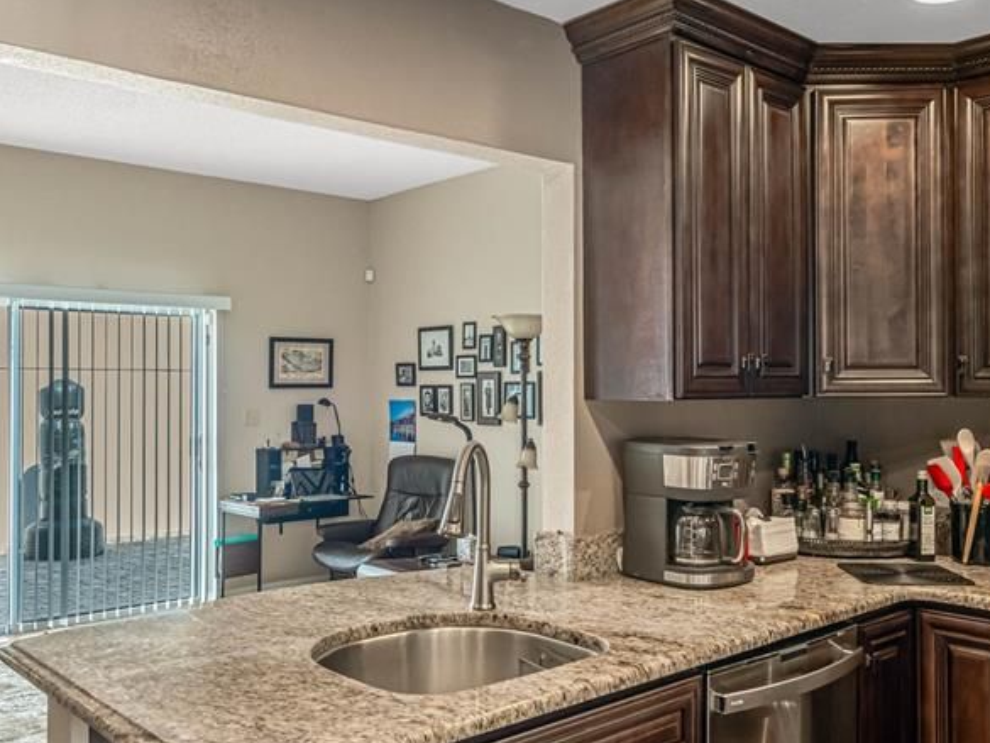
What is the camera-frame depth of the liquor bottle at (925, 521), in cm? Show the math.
Edges: (921, 473), (925, 560)
Actual size across the view ≈ 27.9 cm
Size in pixels = √((925 − 921)² + (560 − 473)²) = 87 px
Focal length ≈ 950 px
Depth = focal length × actual size / size in pixels = 950 × 27.9 / 87 = 304.7 cm
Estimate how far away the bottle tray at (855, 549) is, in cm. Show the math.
Edges: (799, 546), (911, 551)
Actual size across the view ≈ 36.5 cm
Size in pixels = √((911 − 799)² + (551 − 546)²) = 112 px
Depth = focal length × actual size / size in pixels = 950 × 36.5 / 112 = 309.6 cm
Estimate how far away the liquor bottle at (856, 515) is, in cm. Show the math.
Edges: (855, 484), (849, 540)
Actual size across the view ≈ 18.4 cm
Size in pixels = √((855 − 849)² + (540 − 484)²) = 56 px
Depth = focal length × actual size / size in pixels = 950 × 18.4 / 56 = 312.1 cm
